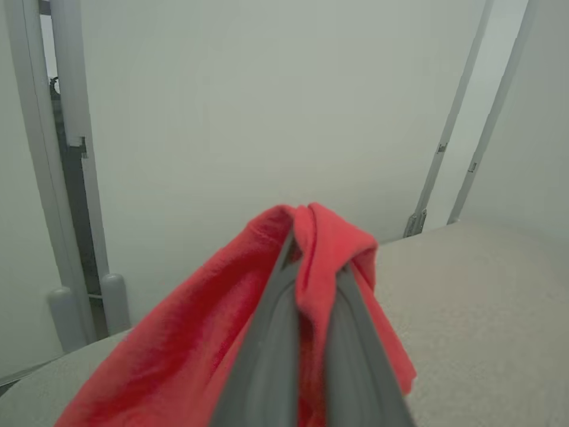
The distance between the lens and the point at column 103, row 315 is 54.9 centimeters.
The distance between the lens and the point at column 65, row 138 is 41.5 centimeters.
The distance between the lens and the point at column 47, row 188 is 42.6 centimeters.
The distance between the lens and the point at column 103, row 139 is 43.7 centimeters.
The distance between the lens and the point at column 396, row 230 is 93.2 centimeters.
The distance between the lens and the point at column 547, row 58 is 68.7 centimeters.
